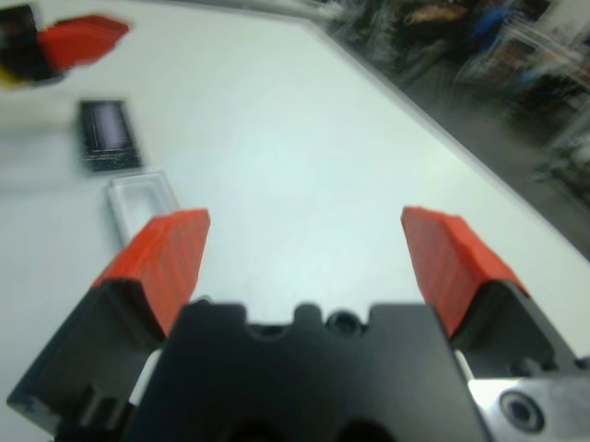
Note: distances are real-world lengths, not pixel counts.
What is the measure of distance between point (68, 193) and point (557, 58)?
12.401ft

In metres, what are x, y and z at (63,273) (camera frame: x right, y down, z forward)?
(-0.187, 0.027, 0.211)

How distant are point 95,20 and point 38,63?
0.222 feet

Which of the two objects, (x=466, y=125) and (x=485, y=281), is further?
(x=466, y=125)

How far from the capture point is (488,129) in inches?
102.62

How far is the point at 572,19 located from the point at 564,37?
155 mm

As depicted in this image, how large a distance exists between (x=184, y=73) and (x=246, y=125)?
15.8 cm

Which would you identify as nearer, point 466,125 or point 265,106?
point 265,106

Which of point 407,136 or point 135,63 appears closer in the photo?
point 135,63

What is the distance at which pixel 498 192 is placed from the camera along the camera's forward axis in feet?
1.603

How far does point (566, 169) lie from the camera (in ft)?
7.543

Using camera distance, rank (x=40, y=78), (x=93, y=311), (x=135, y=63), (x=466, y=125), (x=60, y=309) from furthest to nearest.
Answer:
(x=466, y=125)
(x=135, y=63)
(x=40, y=78)
(x=60, y=309)
(x=93, y=311)

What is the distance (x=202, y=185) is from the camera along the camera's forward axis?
12.23 inches

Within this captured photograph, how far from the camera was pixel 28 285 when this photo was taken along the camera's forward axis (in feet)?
0.648

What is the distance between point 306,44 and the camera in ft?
2.252

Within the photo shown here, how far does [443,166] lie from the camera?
491 mm

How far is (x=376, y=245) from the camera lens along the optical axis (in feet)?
1.068

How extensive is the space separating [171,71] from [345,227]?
1.248 feet

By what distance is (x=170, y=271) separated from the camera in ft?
0.285

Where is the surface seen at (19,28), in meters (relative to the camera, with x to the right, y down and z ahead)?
(-0.242, -0.180, 0.217)

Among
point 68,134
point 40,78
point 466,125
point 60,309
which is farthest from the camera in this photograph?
point 466,125

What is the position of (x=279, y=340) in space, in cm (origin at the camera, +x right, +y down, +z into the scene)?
(-0.5, 2.0, 5.3)

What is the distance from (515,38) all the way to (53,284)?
3.785 metres
